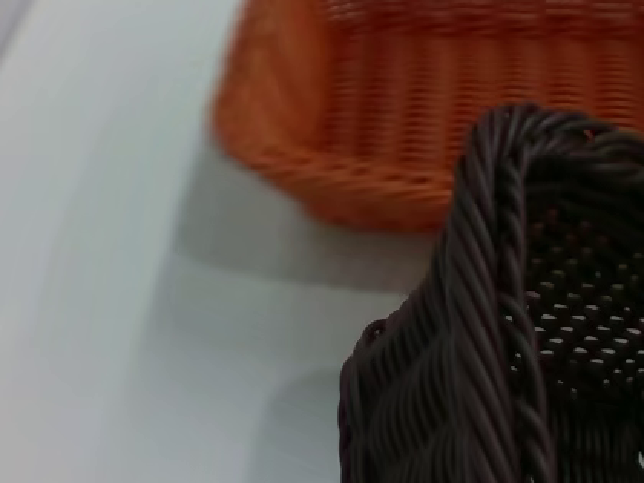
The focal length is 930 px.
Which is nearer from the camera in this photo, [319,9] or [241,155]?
[241,155]

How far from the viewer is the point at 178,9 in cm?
57.8

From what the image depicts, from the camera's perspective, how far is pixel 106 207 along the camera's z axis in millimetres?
496

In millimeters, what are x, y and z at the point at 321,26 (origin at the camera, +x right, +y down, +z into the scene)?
(-1, -122, 528)

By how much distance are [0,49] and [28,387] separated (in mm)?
217

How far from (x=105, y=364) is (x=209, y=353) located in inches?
1.98

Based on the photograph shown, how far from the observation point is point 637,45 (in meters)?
0.52

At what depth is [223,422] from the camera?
419mm

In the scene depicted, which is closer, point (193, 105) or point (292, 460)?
point (292, 460)

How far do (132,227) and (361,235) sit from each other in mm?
120

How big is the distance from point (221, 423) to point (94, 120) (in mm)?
208

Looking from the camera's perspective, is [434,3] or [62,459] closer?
[62,459]

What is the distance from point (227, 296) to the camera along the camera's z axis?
17.97 inches

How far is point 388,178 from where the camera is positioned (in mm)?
402

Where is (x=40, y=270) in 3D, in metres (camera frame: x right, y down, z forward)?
(-0.145, 0.015, 0.476)

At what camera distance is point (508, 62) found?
51.9cm

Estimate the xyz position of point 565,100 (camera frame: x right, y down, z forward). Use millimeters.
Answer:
(127, -74, 502)

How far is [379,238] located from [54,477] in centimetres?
19.0

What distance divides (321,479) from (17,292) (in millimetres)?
185

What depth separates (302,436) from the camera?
41.2cm

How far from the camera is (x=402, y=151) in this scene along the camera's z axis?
491 millimetres
